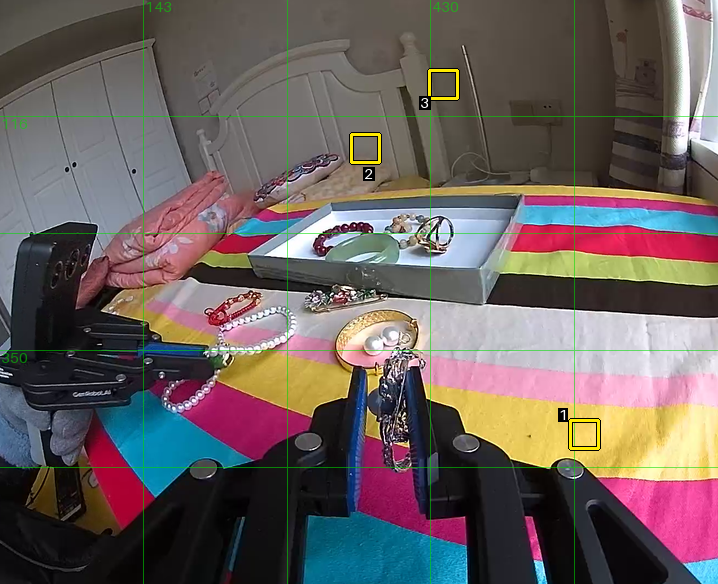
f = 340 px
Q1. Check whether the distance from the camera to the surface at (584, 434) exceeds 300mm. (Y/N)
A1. N

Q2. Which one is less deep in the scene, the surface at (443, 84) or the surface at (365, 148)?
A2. The surface at (443, 84)

